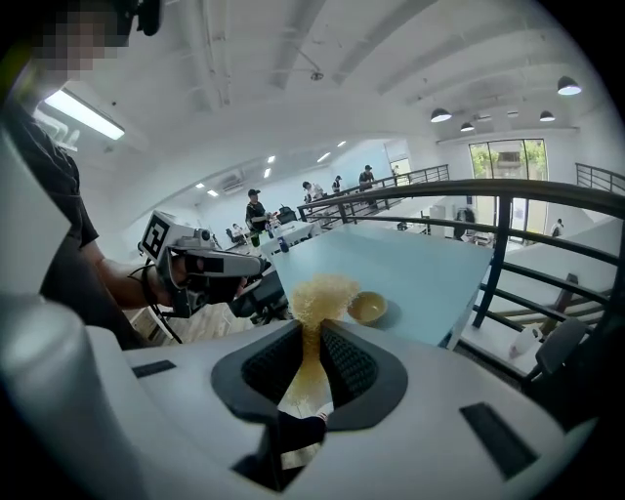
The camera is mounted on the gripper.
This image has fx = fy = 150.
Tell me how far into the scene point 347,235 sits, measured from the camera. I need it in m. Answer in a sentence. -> Point 347,235 lies at roughly 1.14 metres from the camera.
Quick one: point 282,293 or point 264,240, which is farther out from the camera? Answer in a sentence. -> Of point 264,240 and point 282,293, the more remote from the camera is point 264,240.
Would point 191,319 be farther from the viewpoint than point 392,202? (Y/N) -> N.
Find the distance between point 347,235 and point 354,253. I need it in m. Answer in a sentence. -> The vector from point 347,235 to point 354,253 has a length of 0.34 metres.
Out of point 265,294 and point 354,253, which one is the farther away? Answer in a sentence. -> Looking at point 265,294 and point 354,253, the one further back is point 265,294.
